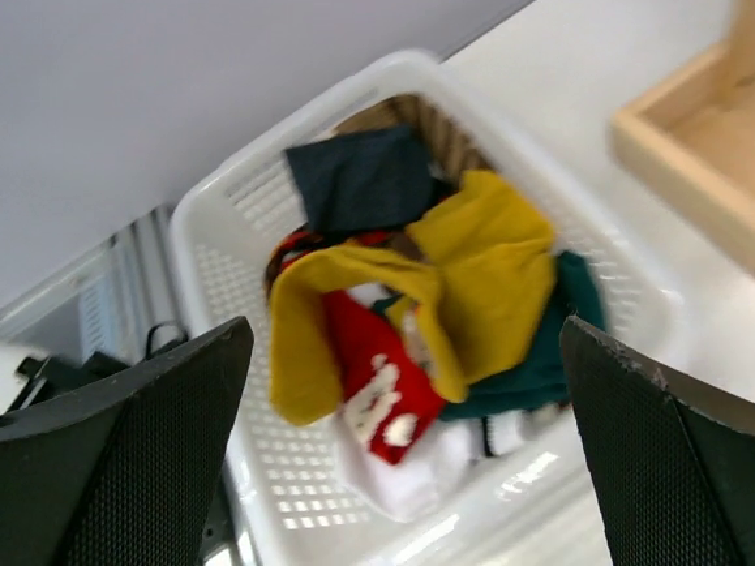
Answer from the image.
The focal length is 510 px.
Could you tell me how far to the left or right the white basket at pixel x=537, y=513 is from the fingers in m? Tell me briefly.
About 0.081m right.

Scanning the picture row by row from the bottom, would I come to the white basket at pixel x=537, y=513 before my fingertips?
Yes.

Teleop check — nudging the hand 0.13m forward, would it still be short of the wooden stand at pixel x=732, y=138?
Yes

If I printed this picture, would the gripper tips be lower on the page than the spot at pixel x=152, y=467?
No.

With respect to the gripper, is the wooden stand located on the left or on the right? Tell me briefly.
I'm going with right.

